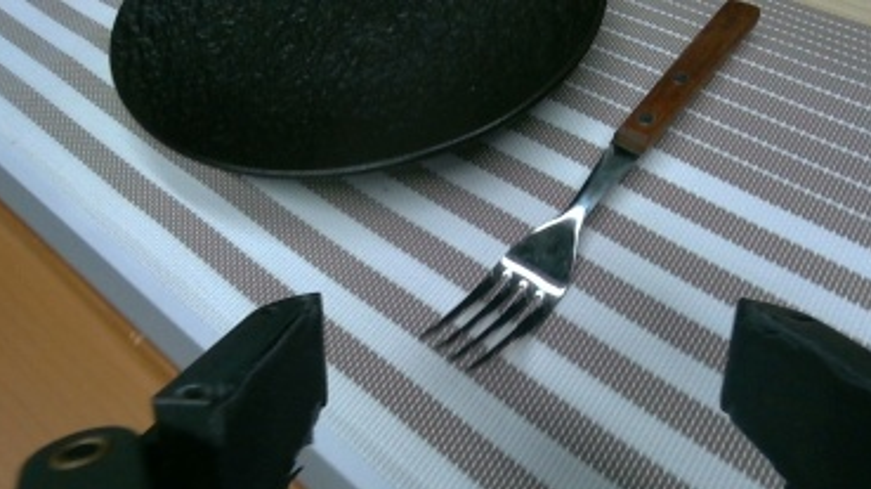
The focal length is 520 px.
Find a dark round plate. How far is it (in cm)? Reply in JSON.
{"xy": [282, 88], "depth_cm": 21.3}
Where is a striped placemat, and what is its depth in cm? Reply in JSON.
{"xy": [570, 454], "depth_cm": 14.6}
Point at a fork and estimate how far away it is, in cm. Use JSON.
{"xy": [520, 289], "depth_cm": 17.2}
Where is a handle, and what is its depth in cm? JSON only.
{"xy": [702, 57], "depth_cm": 20.3}
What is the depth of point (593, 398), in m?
0.153
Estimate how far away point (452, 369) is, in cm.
16.1
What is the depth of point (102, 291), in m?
0.182
